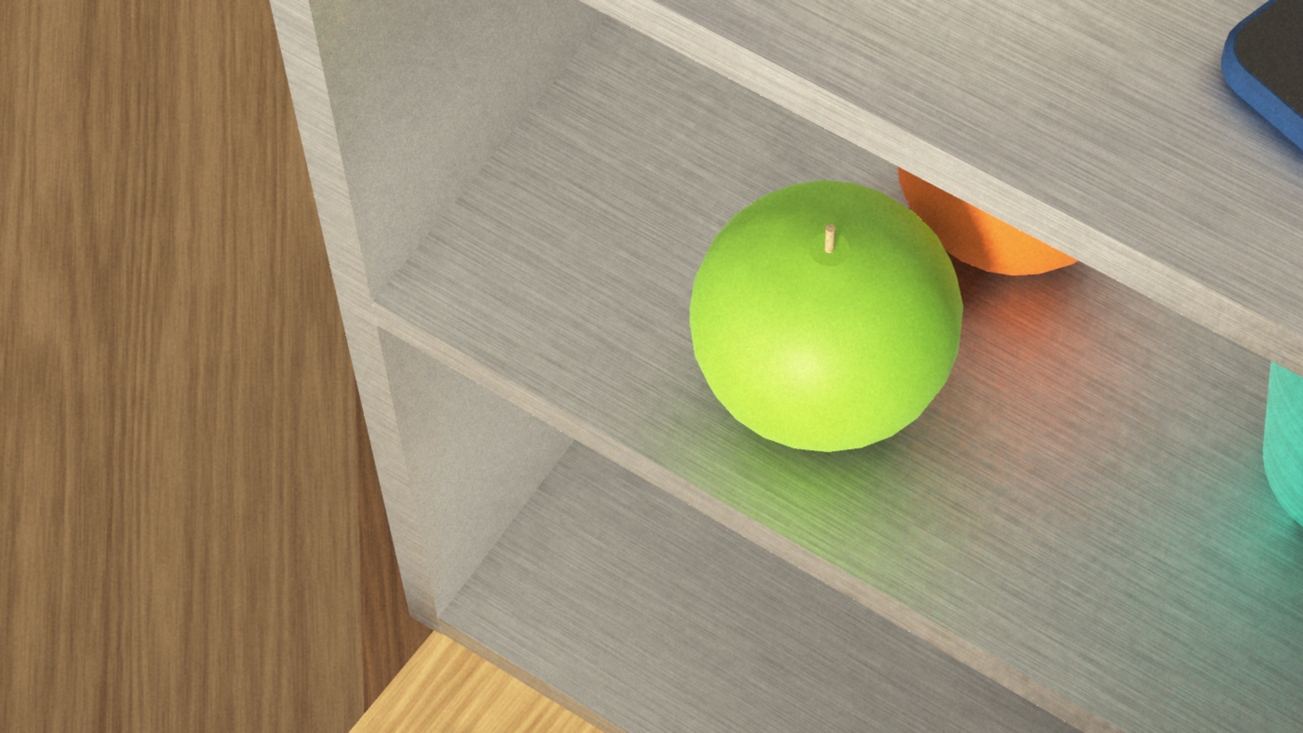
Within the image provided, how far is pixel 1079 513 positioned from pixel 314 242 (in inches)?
56.47

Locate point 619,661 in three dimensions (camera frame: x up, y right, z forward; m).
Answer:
(-0.104, -0.011, 1.014)

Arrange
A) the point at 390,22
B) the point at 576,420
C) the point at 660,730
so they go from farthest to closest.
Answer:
the point at 660,730
the point at 576,420
the point at 390,22

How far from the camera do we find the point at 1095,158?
0.596 meters

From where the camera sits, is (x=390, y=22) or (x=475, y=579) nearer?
(x=390, y=22)

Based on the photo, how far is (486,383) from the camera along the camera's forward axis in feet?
2.740

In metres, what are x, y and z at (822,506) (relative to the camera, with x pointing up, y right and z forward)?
(-0.039, 0.047, 0.800)

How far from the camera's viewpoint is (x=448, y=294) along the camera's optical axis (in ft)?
2.748

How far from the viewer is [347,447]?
208.6cm

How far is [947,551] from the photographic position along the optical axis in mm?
792

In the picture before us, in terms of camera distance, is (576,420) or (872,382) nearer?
(872,382)

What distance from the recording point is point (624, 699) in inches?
39.64

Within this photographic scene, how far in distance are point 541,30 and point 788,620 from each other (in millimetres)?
269

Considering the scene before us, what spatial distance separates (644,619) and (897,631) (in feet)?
0.294

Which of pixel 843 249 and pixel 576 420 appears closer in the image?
pixel 843 249

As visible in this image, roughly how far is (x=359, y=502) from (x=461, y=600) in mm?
64

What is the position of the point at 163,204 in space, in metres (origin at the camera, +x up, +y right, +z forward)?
(0.124, -0.372, 2.196)

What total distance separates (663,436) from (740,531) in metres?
0.034

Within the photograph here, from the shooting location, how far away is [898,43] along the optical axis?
0.612m

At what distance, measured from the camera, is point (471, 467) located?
3.209 feet

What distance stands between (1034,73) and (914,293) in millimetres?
160

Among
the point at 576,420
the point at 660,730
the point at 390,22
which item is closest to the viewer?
the point at 390,22

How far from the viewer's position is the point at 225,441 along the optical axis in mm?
2091
